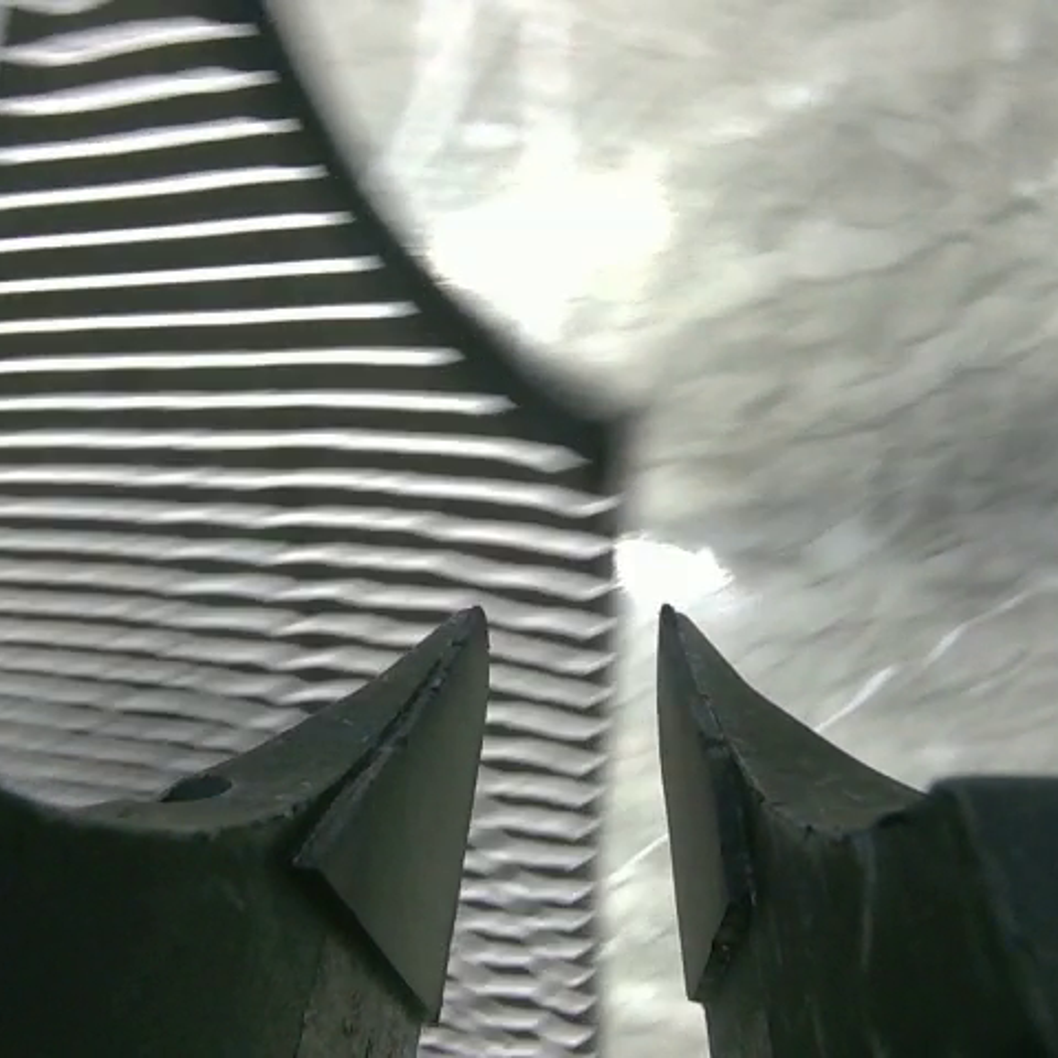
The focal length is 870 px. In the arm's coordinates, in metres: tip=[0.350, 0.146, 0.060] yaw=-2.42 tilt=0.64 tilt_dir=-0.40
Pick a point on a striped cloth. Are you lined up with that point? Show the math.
Striped cloth: pixel (208, 450)
Spot straight below the gripper: (635, 555)
Error right in the picture ≈ -0.107 m
Error up in the picture ≈ 0.017 m
Picture right, in the arm's axes = (cos(yaw), sin(yaw)) = (cos(-2.42), sin(-2.42)) = (-0.751, -0.661)
Picture up, in the arm's axes = (-sin(yaw), cos(yaw)) = (0.661, -0.751)
Move = error right * picture right + error up * picture up = -0.107 * (-0.751, -0.661) + 0.017 * (0.661, -0.751) = (0.092, 0.058) m
New position = tip + move = (0.350, 0.146) + (0.092, 0.058) = (0.442, 0.204) m
Length of the move = sqrt(0.092^2 + 0.058^2) = 0.109 m
Lined up (within 0.02 m)? 0.109 >= 0.02, so no
